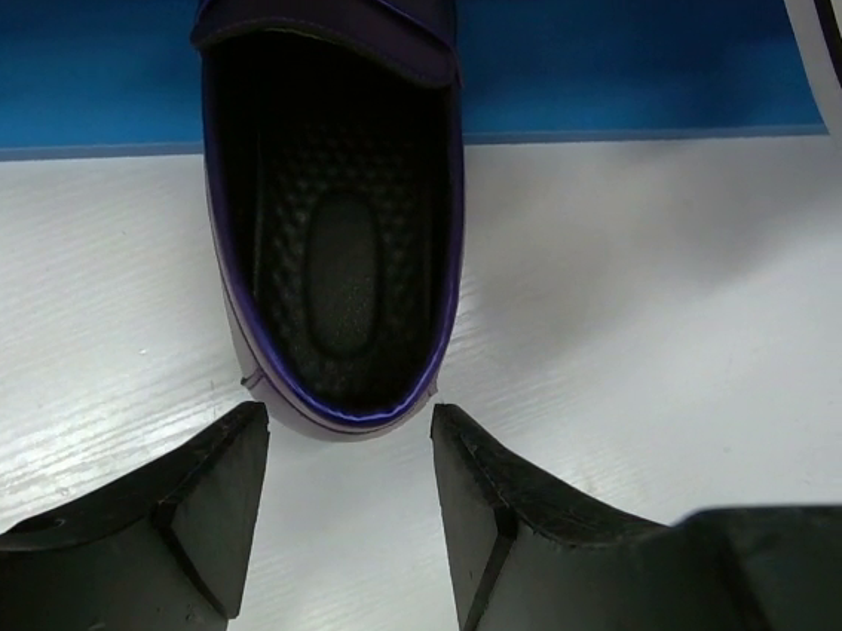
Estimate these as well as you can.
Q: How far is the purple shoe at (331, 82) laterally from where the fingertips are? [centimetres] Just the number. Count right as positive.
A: -0.9
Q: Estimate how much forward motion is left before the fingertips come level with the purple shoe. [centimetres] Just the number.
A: 13.7
